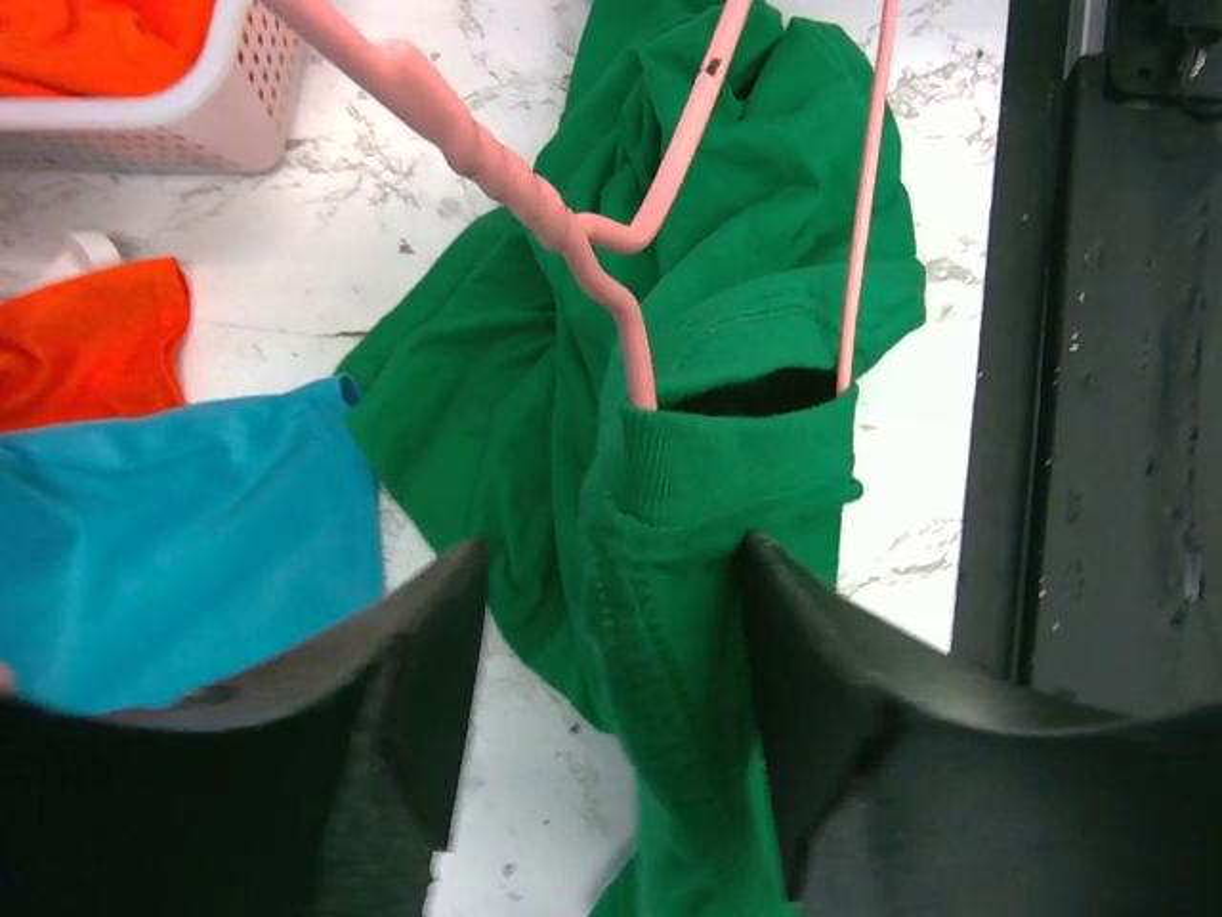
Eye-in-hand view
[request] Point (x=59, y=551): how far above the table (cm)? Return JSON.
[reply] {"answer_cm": 1.7}
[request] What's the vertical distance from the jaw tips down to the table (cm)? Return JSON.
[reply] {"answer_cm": 21.4}
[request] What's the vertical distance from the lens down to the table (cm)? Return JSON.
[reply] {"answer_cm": 36.3}
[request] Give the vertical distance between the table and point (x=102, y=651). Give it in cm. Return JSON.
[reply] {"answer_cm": 1.5}
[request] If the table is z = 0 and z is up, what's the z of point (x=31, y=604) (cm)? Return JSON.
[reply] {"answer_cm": 2.8}
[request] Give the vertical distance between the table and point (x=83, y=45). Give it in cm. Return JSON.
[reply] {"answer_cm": 9.4}
